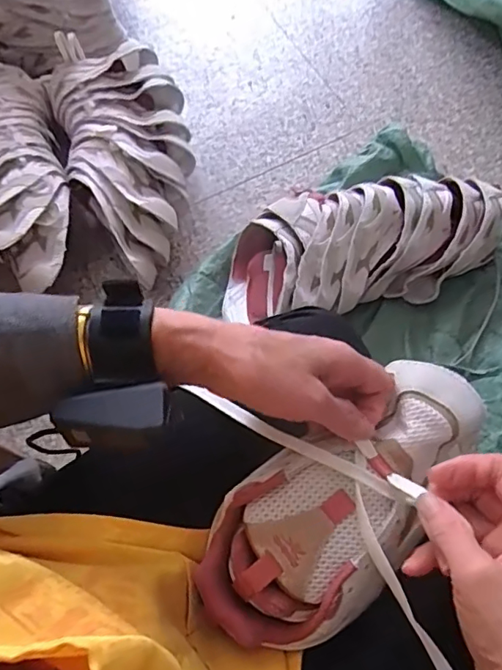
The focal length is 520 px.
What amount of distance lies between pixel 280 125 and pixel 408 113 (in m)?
0.23

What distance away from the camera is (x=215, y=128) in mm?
935

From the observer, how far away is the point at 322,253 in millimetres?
721

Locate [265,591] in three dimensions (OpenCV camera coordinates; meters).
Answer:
(0.009, 0.159, 0.307)

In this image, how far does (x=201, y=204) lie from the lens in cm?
88.5

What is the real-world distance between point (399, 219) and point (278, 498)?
539mm

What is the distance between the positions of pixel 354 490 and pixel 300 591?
0.07 metres

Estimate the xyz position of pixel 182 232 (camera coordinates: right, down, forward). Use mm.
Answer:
(-109, -163, 869)

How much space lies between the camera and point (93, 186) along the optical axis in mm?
766

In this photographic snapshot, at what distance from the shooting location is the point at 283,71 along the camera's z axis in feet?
3.19

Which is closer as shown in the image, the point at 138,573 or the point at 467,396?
the point at 138,573

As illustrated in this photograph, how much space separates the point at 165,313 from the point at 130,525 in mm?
151

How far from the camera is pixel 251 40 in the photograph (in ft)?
3.33

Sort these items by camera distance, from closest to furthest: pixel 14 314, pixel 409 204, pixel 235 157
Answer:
pixel 14 314, pixel 409 204, pixel 235 157

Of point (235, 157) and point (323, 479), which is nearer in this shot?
point (323, 479)

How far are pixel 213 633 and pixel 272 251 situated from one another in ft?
1.71

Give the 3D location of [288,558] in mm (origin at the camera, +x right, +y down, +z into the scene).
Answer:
(23, 136, 304)

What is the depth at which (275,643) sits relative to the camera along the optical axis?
315mm

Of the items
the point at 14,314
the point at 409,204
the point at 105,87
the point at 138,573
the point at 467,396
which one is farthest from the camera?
the point at 105,87

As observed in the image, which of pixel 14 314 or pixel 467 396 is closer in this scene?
pixel 14 314

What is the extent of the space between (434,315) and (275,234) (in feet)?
0.91

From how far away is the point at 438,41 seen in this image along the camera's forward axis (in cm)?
99.2

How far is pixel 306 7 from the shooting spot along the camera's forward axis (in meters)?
1.01
